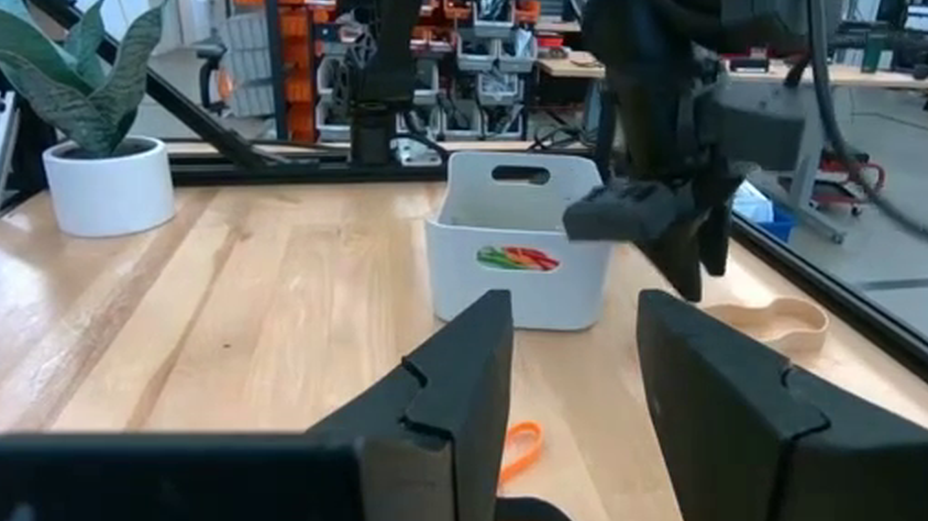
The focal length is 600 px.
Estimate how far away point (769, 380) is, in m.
0.069
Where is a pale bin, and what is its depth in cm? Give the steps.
Location: (501, 246)
Edge pixels: (425, 236), (610, 245)
Size in the image = sqrt((610 - 425)^2 + (245 - 236)^2) = 185 px
Real size: about 12.6 cm
Distance = focal length * real size / size in the image = 600 * 12.6 / 185 = 40.9 cm
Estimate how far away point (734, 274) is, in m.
0.538
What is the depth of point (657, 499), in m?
0.298
